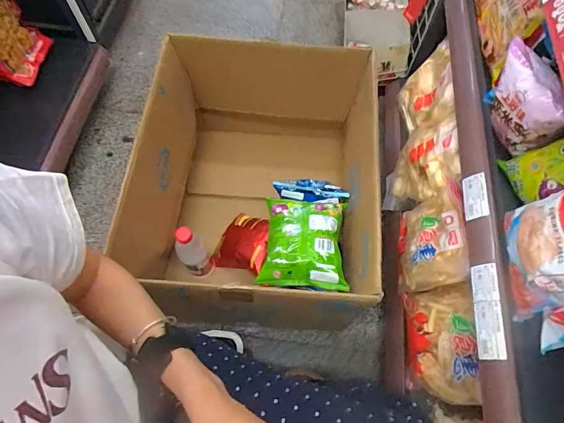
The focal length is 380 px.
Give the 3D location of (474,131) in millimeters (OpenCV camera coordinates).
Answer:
(348, -145, 688)

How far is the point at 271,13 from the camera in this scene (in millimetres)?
1460

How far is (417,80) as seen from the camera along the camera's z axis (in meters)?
0.932

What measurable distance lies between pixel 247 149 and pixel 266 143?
6.2cm

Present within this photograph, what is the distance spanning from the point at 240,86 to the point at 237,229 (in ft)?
1.227

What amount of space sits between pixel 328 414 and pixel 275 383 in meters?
0.071

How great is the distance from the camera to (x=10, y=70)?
39.55 inches

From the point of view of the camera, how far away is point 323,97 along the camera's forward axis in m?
0.990

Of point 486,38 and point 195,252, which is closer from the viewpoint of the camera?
point 486,38

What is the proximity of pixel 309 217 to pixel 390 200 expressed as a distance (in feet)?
0.925

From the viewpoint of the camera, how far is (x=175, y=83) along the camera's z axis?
2.934ft

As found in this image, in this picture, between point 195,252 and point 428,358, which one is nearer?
point 428,358

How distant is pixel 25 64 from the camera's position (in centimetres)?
103.1

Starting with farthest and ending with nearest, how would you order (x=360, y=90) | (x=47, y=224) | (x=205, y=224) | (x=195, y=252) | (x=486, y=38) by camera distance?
(x=205, y=224) > (x=360, y=90) > (x=195, y=252) > (x=486, y=38) > (x=47, y=224)

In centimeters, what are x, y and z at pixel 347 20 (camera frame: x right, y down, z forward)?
(19.4, -56.3, 112.4)

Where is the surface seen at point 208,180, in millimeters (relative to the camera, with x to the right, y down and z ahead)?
(-224, -95, 1163)

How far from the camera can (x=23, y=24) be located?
1.045 m

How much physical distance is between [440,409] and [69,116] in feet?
4.109

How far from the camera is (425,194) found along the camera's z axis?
78.3 cm

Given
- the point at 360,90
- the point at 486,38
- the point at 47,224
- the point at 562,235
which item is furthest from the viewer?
the point at 360,90

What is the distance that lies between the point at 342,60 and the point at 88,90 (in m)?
0.821

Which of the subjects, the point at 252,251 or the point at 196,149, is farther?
the point at 196,149

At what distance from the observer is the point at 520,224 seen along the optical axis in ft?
1.647
